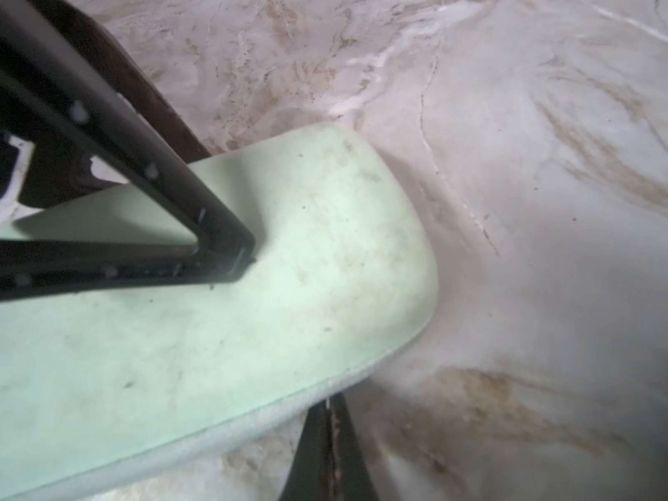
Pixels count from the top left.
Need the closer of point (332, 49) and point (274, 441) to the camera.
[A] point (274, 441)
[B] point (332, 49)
[A] point (274, 441)
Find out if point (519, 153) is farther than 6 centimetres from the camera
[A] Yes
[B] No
[A] Yes
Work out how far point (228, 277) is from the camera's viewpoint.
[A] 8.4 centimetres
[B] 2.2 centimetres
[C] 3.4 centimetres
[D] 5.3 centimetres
[A] 8.4 centimetres
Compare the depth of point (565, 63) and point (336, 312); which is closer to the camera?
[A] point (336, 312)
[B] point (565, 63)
[A] point (336, 312)
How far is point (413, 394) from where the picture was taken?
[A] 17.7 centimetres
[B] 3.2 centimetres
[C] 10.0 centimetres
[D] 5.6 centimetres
[C] 10.0 centimetres
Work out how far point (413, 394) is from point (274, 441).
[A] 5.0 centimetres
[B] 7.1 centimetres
[A] 5.0 centimetres
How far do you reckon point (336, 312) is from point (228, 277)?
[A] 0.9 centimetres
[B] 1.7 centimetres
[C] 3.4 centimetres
[C] 3.4 centimetres
